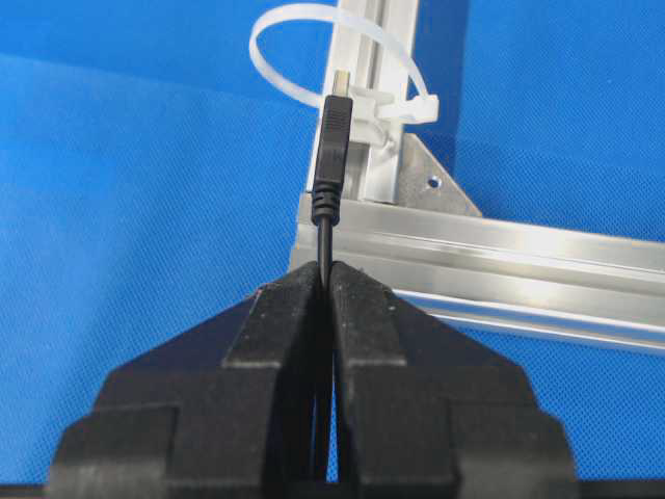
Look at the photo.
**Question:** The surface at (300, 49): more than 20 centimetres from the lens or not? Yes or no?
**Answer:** yes

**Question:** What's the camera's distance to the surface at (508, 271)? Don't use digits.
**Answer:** twenty-two centimetres

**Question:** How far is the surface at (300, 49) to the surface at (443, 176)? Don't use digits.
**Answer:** nine centimetres

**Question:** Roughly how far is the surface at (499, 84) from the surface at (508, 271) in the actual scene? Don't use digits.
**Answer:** nine centimetres

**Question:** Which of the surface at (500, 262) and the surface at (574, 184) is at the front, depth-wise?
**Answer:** the surface at (500, 262)

